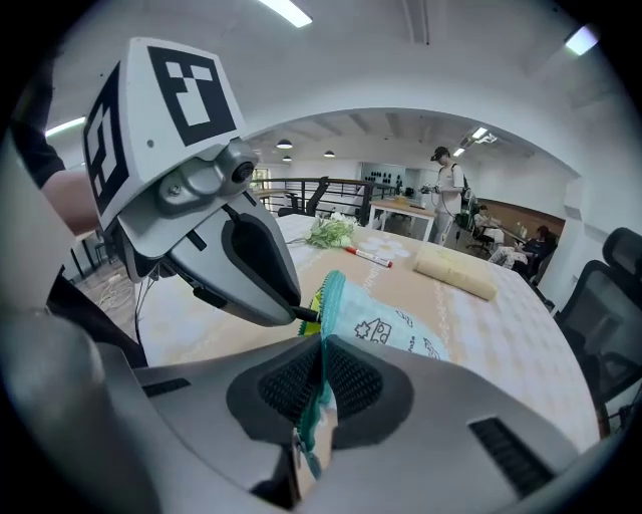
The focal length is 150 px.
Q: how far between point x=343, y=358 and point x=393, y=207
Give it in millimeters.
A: about 2114 mm
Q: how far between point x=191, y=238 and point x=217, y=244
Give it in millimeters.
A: about 18 mm
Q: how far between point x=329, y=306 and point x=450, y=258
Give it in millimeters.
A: about 459 mm
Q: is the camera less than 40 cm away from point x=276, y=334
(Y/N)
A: Y
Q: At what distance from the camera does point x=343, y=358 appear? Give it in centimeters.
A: about 8.3 cm
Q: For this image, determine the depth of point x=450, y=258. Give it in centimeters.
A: about 38.2 cm
